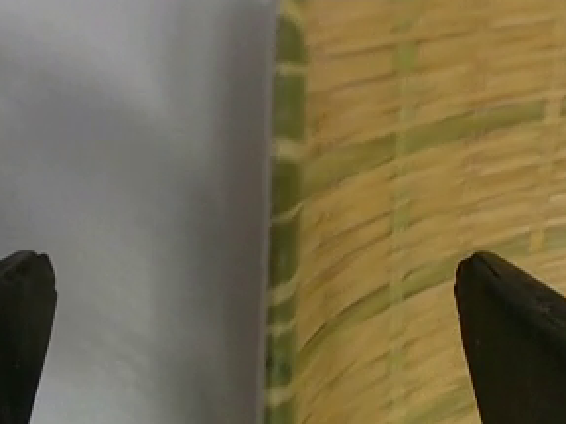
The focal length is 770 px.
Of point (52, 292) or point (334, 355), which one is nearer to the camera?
point (52, 292)

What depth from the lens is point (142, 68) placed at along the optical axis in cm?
17.8

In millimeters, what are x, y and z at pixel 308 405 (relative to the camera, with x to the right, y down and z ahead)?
(6, 47, 191)

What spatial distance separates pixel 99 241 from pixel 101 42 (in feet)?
0.15

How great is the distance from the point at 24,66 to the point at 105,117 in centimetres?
2.1

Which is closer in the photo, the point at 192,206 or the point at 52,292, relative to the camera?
the point at 52,292

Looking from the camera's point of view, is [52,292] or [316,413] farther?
[316,413]

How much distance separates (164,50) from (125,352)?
73 millimetres

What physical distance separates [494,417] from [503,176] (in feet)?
0.33

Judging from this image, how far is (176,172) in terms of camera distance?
0.614 ft

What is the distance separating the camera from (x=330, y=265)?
0.618ft

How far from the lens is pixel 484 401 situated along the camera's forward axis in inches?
5.40

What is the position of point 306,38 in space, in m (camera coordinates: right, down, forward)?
(0.005, -0.038, 0.168)

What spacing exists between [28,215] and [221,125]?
5.1 centimetres

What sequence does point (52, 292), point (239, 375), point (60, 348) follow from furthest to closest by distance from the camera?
1. point (239, 375)
2. point (60, 348)
3. point (52, 292)

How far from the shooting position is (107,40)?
17.4 centimetres

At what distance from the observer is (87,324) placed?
183mm

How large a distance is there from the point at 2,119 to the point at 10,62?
0.041 feet

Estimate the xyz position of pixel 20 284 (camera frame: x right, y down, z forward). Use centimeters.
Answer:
(-4.6, 1.3, 13.5)

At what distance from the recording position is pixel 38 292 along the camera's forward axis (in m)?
0.15

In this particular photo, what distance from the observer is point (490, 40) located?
19.7cm

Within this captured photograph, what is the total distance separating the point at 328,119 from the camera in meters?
0.18

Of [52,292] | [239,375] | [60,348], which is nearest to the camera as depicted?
[52,292]
